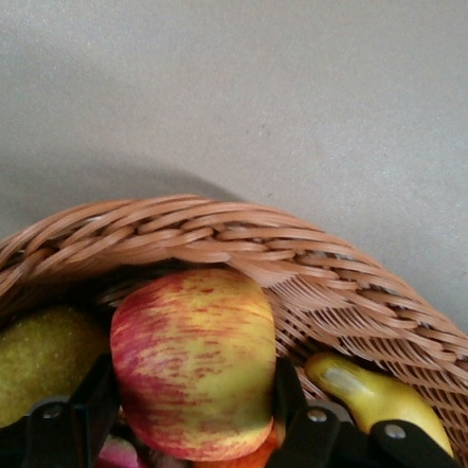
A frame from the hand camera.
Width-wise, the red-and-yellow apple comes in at 5.2 cm.
